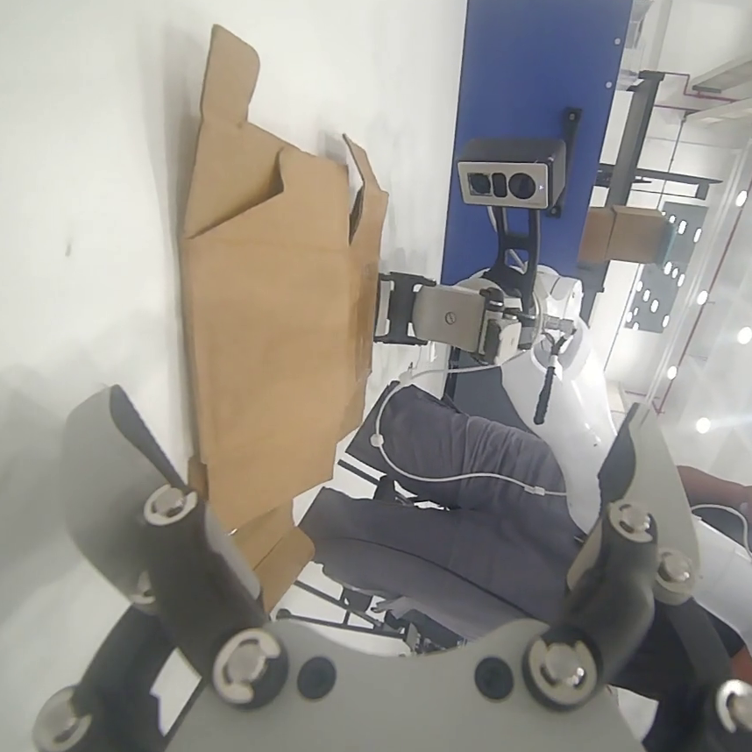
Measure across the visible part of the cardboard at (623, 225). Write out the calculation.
Physical size: about 8.9 cm
Endpoints: (623, 260), (624, 206)
Apparent size = sqrt((624 - 623)^2 + (260 - 206)^2) = 54 px
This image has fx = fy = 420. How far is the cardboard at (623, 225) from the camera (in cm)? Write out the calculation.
Depth = focal length * physical size / apparent size = 420 * 8.9 / 54 = 69.2 cm
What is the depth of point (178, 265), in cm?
13.5
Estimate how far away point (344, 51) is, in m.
0.21
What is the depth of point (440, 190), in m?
0.49
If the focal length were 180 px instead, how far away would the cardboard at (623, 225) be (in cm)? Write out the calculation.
Depth = focal length * physical size / apparent size = 180 * 8.9 / 54 = 29.7 cm
